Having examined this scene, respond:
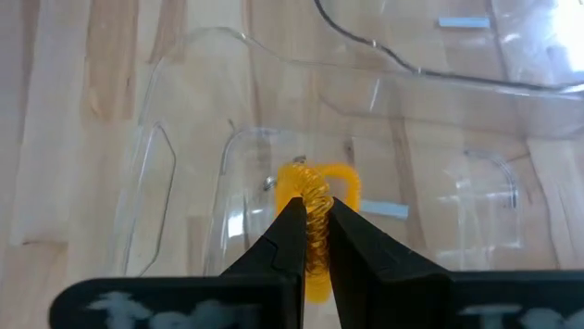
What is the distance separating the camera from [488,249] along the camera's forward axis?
0.222 m

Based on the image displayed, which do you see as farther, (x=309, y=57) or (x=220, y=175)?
(x=309, y=57)

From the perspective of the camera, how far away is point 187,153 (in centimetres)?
23.7

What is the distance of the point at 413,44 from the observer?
0.843ft

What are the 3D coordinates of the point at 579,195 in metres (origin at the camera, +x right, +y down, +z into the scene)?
(0.222, 0.024, 0.231)

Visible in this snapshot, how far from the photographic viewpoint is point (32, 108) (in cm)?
24.3

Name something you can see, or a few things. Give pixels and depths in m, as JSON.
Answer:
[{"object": "orange keychain", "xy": [315, 215], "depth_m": 0.095}]

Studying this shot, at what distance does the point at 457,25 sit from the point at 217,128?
22.6cm

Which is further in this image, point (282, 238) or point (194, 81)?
point (194, 81)

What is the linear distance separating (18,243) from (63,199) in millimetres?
43

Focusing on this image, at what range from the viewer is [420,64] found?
253 mm

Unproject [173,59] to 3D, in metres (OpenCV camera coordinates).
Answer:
(-0.101, -0.089, 0.253)

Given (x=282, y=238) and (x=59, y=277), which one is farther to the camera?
(x=59, y=277)

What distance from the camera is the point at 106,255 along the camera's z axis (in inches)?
8.68

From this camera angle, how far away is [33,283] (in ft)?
0.708

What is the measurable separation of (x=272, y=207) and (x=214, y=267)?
2.38 inches

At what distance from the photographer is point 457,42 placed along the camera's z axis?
25.8cm
